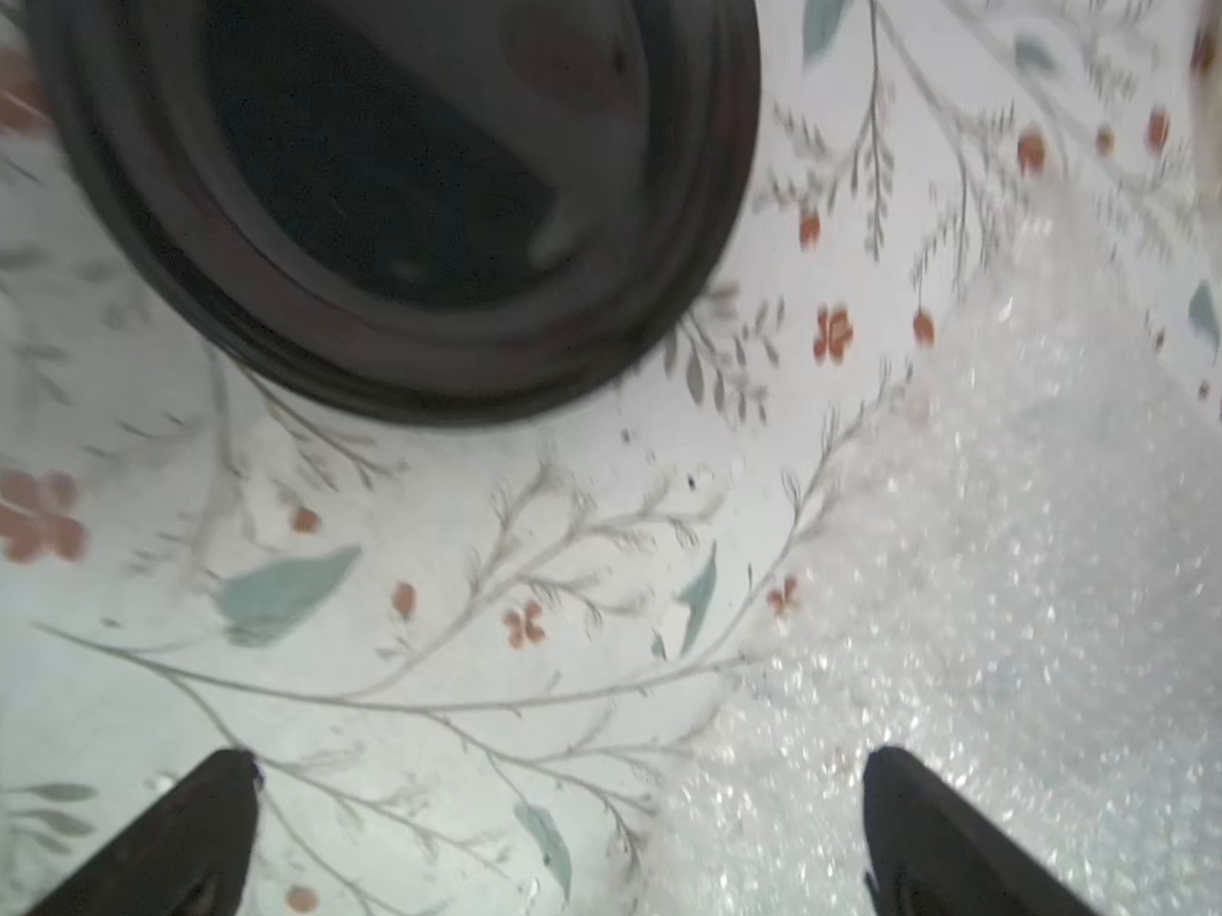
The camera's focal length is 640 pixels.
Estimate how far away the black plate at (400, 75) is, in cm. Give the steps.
Real size ≈ 15.3 cm
Edge pixels: (61, 136), (753, 136)
Size in pixels = 753 - 61 = 692 px
Depth = focal length × real size / size in pixels = 640 × 15.3 / 692 = 14.2 cm
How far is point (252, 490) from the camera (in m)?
0.138
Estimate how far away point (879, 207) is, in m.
0.189
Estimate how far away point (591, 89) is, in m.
0.152
